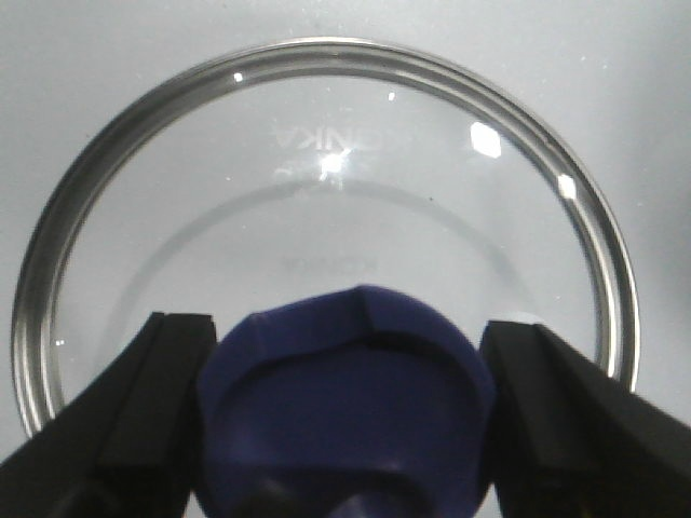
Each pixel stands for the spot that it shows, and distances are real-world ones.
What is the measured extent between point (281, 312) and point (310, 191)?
0.364ft

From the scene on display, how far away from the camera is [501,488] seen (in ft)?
0.286

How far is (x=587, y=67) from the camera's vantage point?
19.6 centimetres

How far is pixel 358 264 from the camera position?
0.649 ft

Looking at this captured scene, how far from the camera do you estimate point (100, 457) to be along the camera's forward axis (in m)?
0.073

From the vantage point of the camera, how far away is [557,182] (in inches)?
5.77

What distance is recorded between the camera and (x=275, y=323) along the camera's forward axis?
8.8 centimetres

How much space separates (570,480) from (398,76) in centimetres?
10.7

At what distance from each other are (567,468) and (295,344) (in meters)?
0.044

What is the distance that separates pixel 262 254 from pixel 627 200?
5.38 inches

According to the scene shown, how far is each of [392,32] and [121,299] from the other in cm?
14.0

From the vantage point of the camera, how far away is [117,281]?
19.7 centimetres

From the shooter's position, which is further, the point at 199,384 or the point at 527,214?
the point at 527,214

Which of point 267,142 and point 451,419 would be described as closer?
point 451,419

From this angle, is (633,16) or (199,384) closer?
(199,384)

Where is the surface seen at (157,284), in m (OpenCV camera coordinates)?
(-0.070, 0.018, 0.198)

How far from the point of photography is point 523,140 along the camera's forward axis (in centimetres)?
14.6

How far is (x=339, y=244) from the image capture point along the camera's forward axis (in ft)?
0.648

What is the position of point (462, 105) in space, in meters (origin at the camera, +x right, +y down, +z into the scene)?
(0.032, -0.036, 0.148)

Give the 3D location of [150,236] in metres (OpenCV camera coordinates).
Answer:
(-0.072, 0.001, 0.196)
